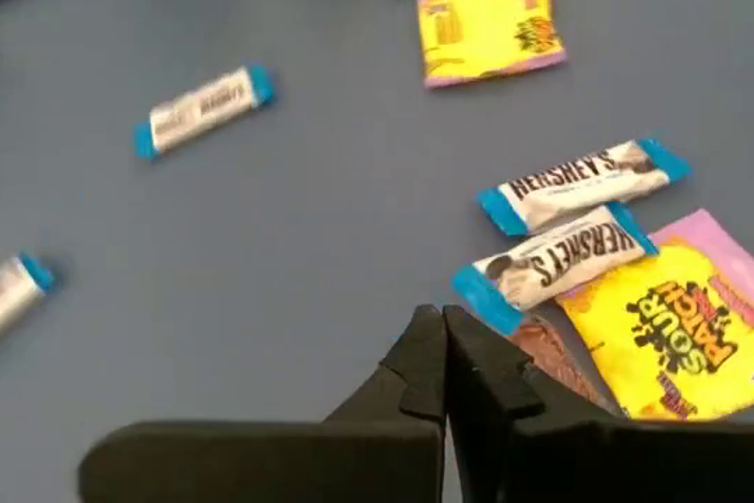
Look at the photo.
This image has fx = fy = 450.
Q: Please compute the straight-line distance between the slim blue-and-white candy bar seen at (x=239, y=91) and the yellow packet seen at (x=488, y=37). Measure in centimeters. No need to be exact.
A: 16 centimeters
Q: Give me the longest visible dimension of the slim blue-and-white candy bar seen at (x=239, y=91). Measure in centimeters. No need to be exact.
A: 10 centimeters
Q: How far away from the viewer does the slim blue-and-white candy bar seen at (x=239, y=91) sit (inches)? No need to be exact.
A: 11 inches
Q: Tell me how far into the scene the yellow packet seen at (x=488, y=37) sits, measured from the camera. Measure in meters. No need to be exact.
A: 0.26 meters
